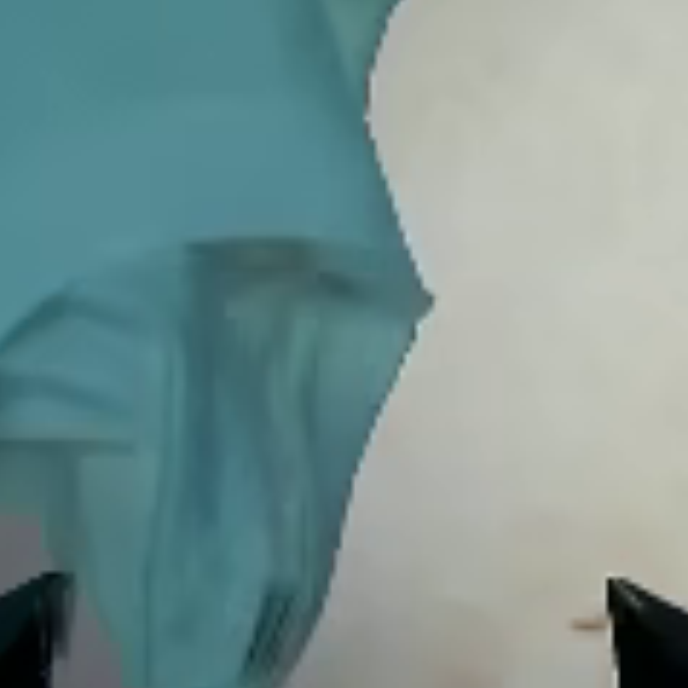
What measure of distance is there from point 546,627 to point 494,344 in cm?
6.6

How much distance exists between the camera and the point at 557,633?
0.983ft

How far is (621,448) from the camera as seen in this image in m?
0.293

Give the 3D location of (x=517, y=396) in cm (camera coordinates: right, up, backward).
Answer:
(3.9, -1.2, -30.1)

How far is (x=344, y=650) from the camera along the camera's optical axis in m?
0.319

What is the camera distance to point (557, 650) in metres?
0.300

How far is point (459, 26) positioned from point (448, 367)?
7.6 centimetres

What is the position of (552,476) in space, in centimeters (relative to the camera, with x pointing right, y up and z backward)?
(4.7, -3.0, -29.9)

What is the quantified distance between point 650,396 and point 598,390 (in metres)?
0.011

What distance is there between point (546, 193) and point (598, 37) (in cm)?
3.4

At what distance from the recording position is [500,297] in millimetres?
301

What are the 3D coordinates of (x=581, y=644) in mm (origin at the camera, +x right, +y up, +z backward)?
(54, -68, -297)

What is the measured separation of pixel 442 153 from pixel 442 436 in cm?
6.5

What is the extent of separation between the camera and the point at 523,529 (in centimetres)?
30.2

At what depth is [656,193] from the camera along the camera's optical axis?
28.9 cm

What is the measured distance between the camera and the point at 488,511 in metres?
0.305

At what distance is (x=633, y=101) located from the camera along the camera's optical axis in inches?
11.44

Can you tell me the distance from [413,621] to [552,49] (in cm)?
13.4
